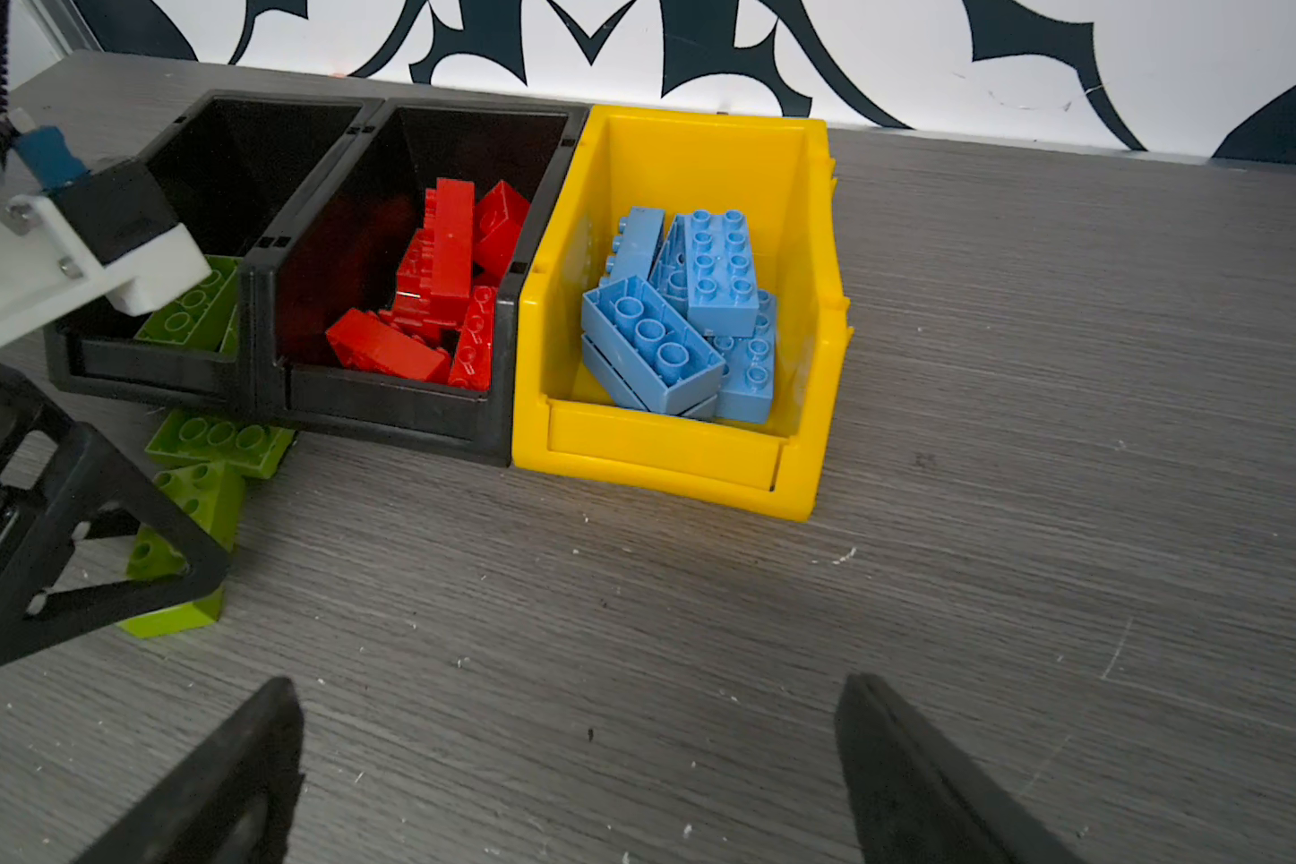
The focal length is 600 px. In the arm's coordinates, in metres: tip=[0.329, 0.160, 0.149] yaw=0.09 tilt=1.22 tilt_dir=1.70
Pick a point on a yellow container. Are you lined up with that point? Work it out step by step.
Yellow container: at (664, 461)
Going straight down, the gripper lands at: (621, 835)
Offset right in the picture ≈ 0.026 m
Offset up in the picture ≈ 0.107 m
Picture right, in the arm's axes = (cos(yaw), sin(yaw)) = (cos(0.09), sin(0.09)) = (0.996, 0.090)
Picture up, in the arm's axes = (-sin(yaw), cos(yaw)) = (-0.090, 0.996)
Move = offset right × picture right + offset up × picture up = 0.026 × (0.996, 0.090) + 0.107 × (-0.090, 0.996) = (0.016, 0.109) m
New position = tip + move = (0.329, 0.160) + (0.016, 0.109) = (0.345, 0.269) m
Distance to move = √(0.016² + 0.109²) = 0.110 m
Lined up (within 0.02 m)? 0.110 ≥ 0.02, so no
